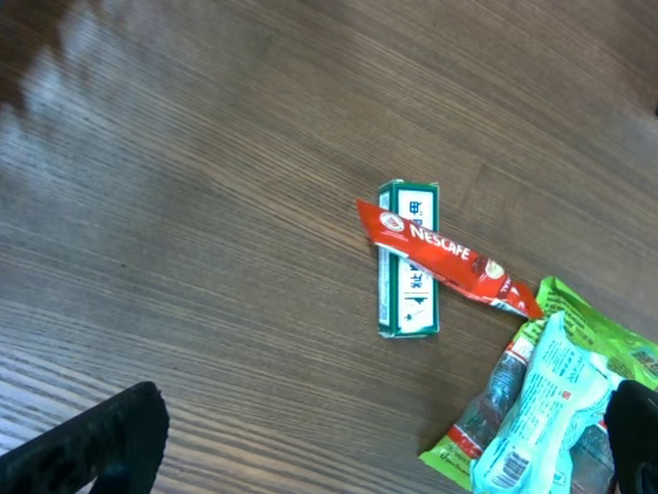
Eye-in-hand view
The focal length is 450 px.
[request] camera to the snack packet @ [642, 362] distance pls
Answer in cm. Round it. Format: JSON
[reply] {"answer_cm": 34}
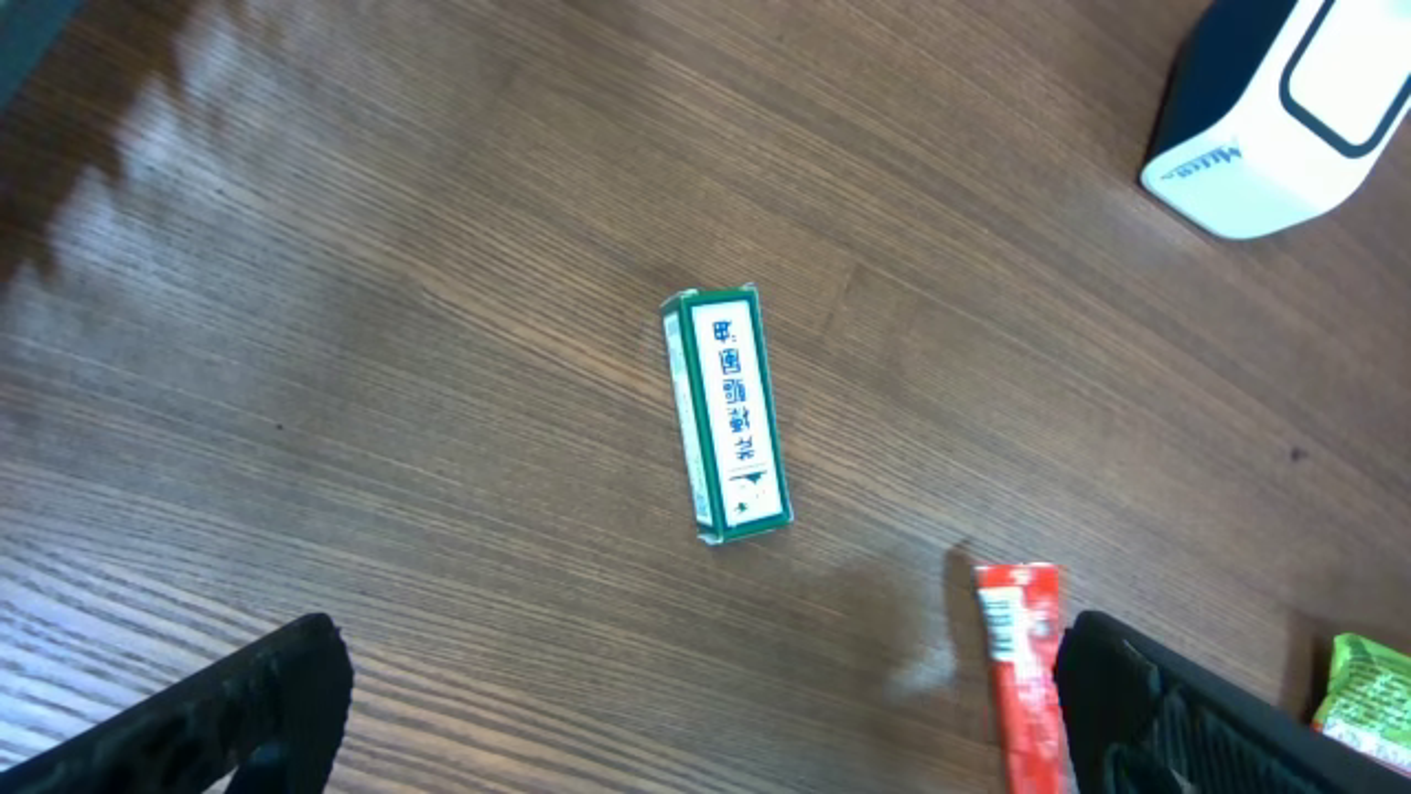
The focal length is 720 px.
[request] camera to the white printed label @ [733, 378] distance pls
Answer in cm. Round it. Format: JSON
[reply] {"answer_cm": 27}
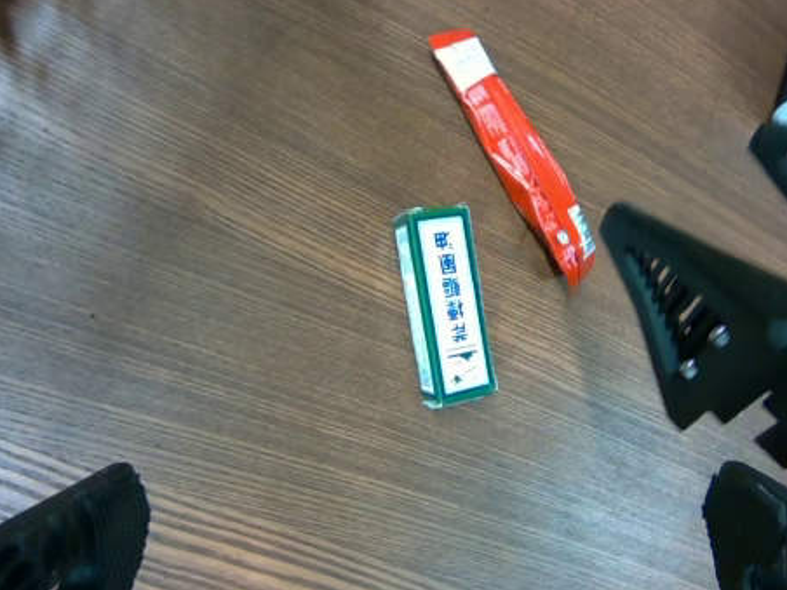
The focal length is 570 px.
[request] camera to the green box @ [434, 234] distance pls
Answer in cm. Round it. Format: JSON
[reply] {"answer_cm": 27}
